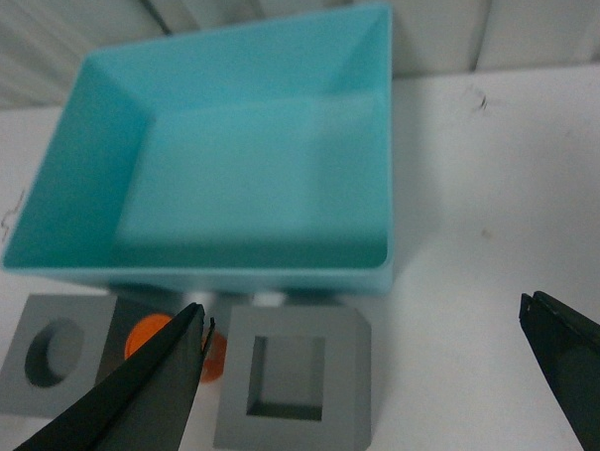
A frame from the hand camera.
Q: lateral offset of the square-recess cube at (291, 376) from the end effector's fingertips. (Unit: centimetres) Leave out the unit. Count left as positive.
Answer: +2.5
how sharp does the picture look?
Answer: a bit soft and blurry
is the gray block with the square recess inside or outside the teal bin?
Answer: outside
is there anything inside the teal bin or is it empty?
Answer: the teal bin is empty.
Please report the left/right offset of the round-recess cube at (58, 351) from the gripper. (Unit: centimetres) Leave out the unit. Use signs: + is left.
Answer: +21.6
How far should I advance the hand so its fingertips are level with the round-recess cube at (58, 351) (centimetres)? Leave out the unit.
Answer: 14.2
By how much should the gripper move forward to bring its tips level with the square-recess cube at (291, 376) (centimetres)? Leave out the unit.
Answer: 10.0
